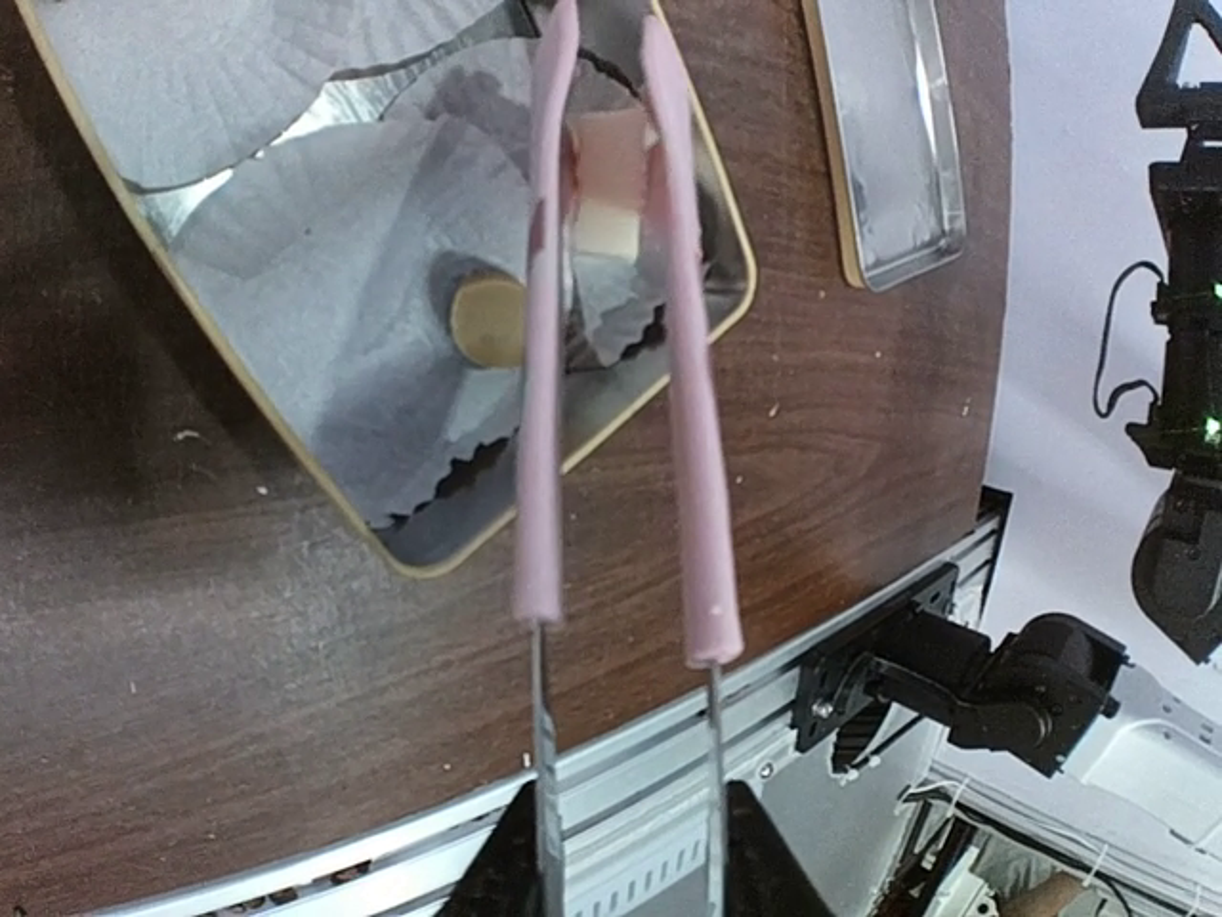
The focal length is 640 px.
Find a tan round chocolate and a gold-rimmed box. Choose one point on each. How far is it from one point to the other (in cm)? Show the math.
Tan round chocolate: pixel (489, 321), depth ≈ 15.0 cm
Gold-rimmed box: pixel (367, 421), depth ≈ 14.7 cm
Gap in the image plane ≈ 3.8 cm
Depth gap = 15.0 - 14.7 = 0.3 cm
Distance = √(gap in the image plane² + depth gap²) = √(3.8² + 0.3²) = 3.8 cm
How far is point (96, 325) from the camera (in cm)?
10.4
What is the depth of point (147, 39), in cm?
8.8
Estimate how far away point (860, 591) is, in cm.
35.3
